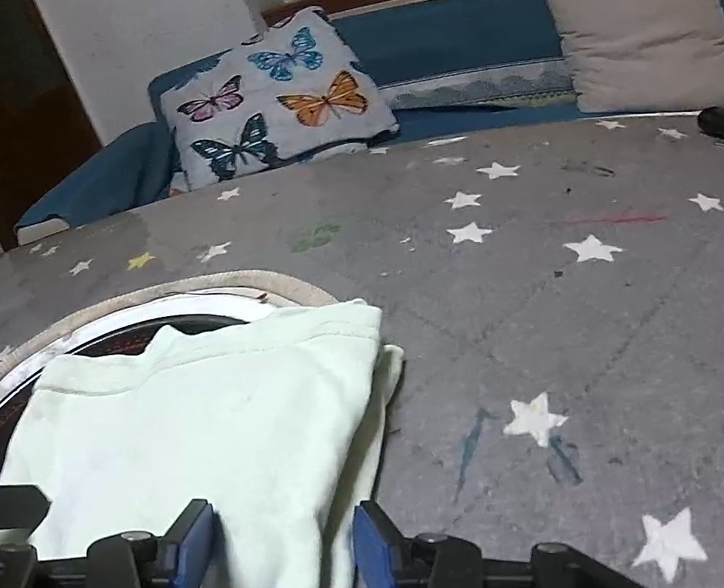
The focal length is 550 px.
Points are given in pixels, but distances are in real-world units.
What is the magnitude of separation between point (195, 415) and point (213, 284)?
0.566 feet

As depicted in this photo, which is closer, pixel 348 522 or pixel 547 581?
pixel 547 581

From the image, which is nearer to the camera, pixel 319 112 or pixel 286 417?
pixel 286 417

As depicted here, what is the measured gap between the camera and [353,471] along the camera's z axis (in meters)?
0.167

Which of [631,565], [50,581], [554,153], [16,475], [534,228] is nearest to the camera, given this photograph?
[50,581]

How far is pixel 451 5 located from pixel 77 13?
1361mm

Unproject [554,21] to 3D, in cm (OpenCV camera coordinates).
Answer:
(59.8, -83.2, 144.1)

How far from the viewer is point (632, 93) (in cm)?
136.7

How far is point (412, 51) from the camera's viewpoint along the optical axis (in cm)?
159.7

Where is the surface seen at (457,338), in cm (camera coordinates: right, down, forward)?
(4.2, 1.8, 23.5)

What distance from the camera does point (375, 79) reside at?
5.391 feet

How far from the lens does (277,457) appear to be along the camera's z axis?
15.0cm

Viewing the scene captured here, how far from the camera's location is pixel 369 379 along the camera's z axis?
0.178 meters

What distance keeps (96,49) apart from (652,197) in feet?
6.927

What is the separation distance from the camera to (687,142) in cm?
36.1

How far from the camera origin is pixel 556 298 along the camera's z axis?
0.242 m

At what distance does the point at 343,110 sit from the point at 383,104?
5.22 inches

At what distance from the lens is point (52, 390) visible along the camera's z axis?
238 millimetres

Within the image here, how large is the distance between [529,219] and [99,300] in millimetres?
296

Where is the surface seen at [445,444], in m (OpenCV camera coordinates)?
(0.030, 0.052, 0.188)

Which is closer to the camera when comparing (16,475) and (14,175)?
(16,475)

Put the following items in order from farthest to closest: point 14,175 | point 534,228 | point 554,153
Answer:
point 14,175 > point 554,153 > point 534,228

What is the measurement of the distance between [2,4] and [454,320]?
2.517 m
